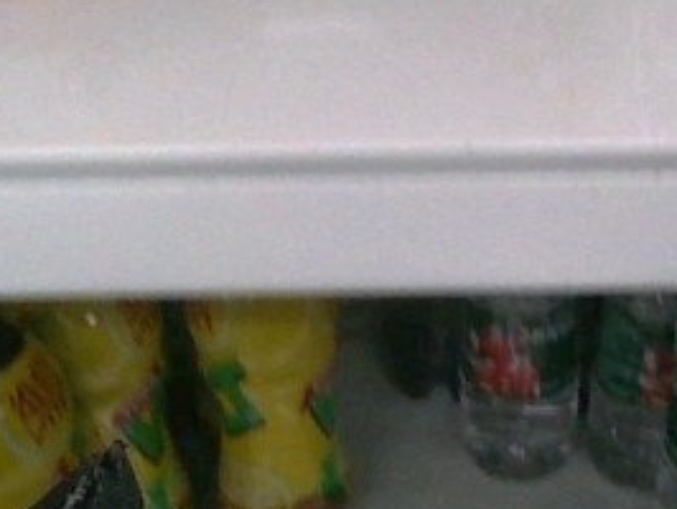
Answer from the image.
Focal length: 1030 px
Taking depth into account, point 39,39 and point 286,227 are 127 millimeters apart.
Along the camera's viewing axis, point 467,235 is 246 millimeters out.
Between point 268,405 and point 194,431, the one more in the foreground is point 268,405.
Going straight from point 268,405 to point 194,431 covers 105 millimeters.
In the real scene, point 467,235 and point 128,57 are separated by 124 millimeters, point to point.
Of point 286,227 and point 39,39, the one farther from the camera is point 39,39.
From where the picture was taken, point 632,446 is about 526 millimeters away.
